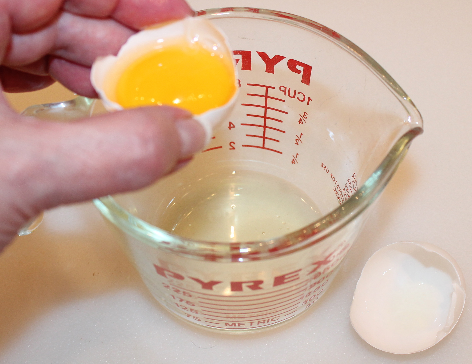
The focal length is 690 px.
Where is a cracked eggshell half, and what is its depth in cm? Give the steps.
Position in the image: (156, 40)
Edge pixels: (91, 67), (231, 56)
Size in pixels = sqrt((231 - 91)^2 + (67 - 56)^2) = 140 px
Real size ≈ 4.6 cm
Distance = focal length * real size / size in pixels = 690 * 4.6 / 140 = 22.7 cm
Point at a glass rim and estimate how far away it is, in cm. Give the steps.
Position in the image: (311, 229)
Edge pixels: (179, 255), (393, 80)
Size in pixels = sqrt((393 - 179)^2 + (255 - 80)^2) = 276 px
Real size ≈ 8.0 cm
Distance = focal length * real size / size in pixels = 690 * 8.0 / 276 = 20.0 cm
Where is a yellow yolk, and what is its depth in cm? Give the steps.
Position in the image: (178, 79)
Edge pixels: (118, 82), (234, 76)
Size in pixels = sqrt((234 - 118)^2 + (82 - 76)^2) = 116 px
Real size ≈ 3.6 cm
Distance = focal length * real size / size in pixels = 690 * 3.6 / 116 = 21.4 cm
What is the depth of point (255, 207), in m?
0.276
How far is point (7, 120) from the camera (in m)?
0.174
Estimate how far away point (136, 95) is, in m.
0.211
